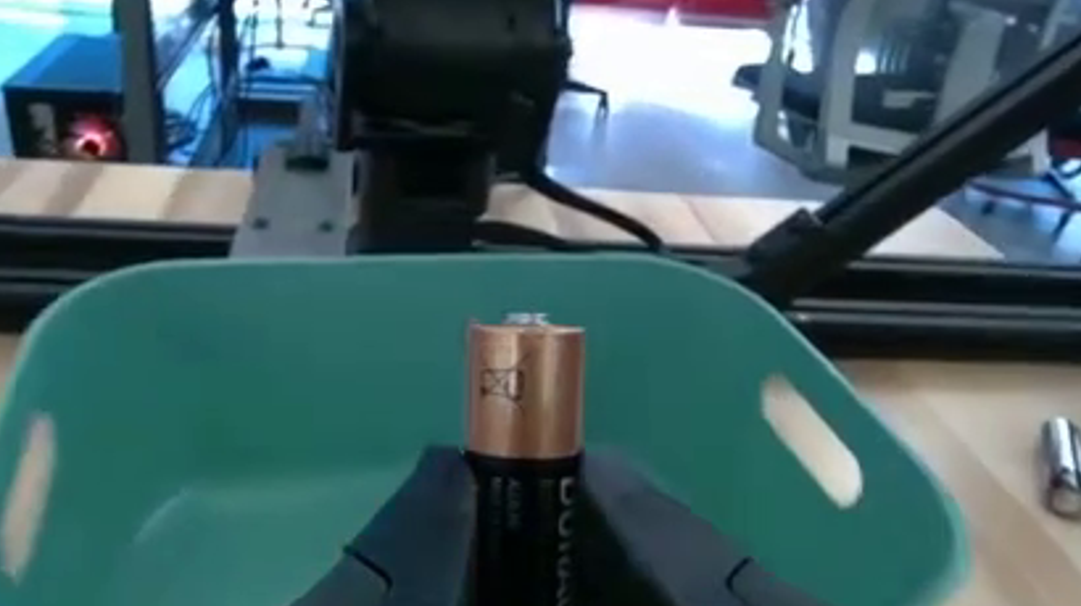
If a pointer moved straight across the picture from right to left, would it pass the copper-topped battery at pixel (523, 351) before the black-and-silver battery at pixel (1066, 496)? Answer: no
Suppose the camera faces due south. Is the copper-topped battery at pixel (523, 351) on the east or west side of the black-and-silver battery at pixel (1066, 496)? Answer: east
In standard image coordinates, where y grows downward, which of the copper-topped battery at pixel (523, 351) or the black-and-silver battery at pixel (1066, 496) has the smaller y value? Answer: the copper-topped battery
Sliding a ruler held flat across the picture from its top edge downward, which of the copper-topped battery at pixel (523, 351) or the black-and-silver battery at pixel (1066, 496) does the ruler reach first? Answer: the copper-topped battery
